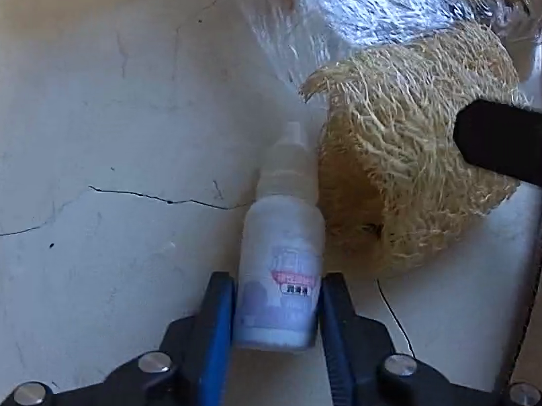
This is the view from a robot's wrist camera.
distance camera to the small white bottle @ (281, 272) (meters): 0.109
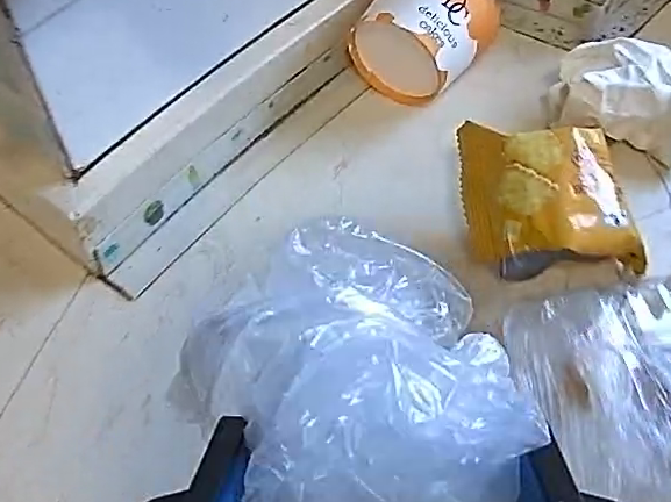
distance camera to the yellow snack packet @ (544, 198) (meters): 0.252
